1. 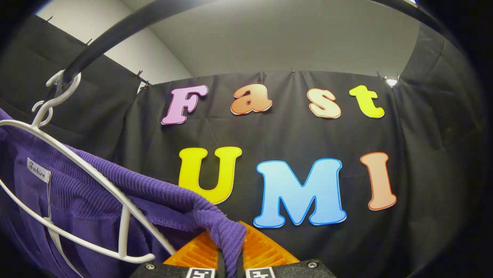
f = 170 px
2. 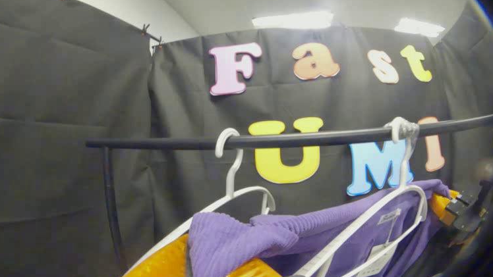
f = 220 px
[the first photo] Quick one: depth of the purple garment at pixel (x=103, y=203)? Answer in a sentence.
The depth is 120mm.
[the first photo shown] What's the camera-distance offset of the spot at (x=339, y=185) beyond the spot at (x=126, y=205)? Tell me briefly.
Roughly 450mm.
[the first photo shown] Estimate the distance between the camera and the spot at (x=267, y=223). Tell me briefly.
Approximately 542mm.
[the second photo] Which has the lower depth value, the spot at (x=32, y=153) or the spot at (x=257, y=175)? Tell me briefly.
Should be the spot at (x=32, y=153).
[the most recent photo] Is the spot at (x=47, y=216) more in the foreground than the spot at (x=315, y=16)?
Yes.
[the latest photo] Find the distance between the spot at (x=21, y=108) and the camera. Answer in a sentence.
It's 397mm away.
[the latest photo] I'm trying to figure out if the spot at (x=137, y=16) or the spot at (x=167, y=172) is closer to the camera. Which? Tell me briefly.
Should be the spot at (x=167, y=172).
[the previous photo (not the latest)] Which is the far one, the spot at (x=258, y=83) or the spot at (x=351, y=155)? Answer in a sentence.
The spot at (x=258, y=83) is the farther one.
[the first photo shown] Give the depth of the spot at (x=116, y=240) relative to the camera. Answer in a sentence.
That's 115mm.
